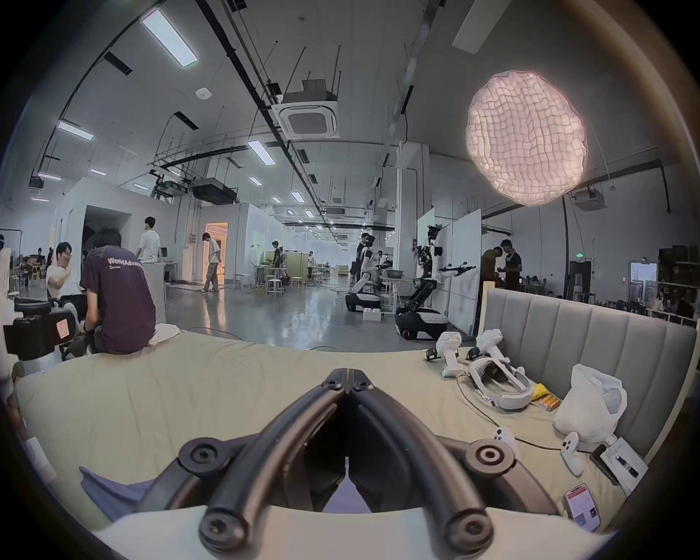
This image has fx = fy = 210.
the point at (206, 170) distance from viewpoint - 5.43 m
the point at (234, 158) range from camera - 5.46 m
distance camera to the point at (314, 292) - 6.02 m
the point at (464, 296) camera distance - 2.77 m
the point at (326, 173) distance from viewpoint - 7.29 m
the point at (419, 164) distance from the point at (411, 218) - 1.84 m
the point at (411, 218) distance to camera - 5.84 m
